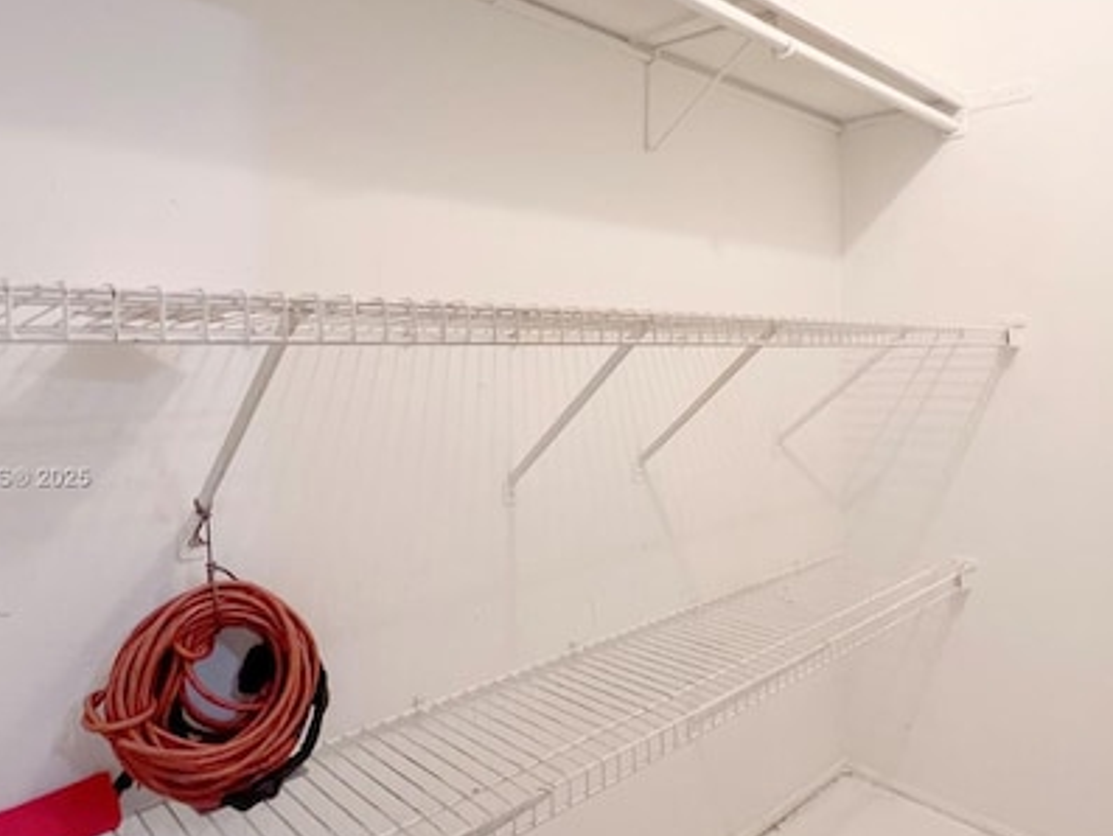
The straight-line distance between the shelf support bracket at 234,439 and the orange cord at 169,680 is 0.3 m.
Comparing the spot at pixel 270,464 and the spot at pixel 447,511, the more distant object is the spot at pixel 447,511.
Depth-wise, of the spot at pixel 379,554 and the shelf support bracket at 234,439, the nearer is the shelf support bracket at 234,439.
